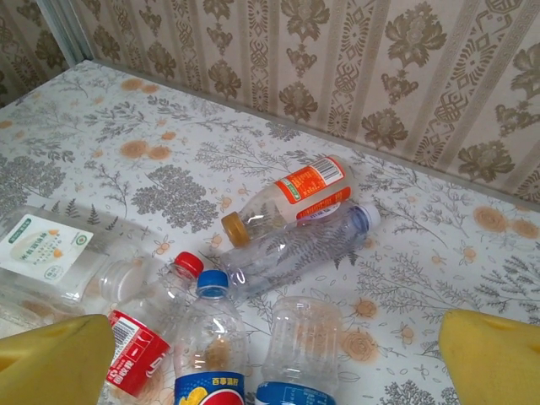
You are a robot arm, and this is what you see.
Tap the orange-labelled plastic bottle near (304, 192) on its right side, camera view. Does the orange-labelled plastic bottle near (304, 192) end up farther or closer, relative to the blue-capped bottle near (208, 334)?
closer
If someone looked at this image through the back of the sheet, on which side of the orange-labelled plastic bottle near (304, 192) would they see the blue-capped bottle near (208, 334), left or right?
right
